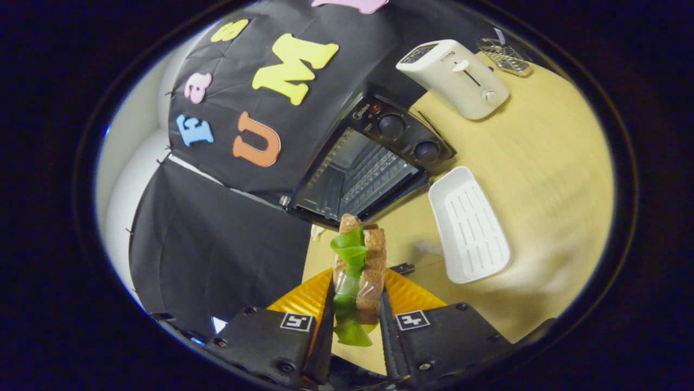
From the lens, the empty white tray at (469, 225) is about 183 millimeters away.
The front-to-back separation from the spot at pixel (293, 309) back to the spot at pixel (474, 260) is 81 millimeters.
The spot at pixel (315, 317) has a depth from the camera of 69 millimeters.
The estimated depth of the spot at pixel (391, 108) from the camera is 194 millimeters.
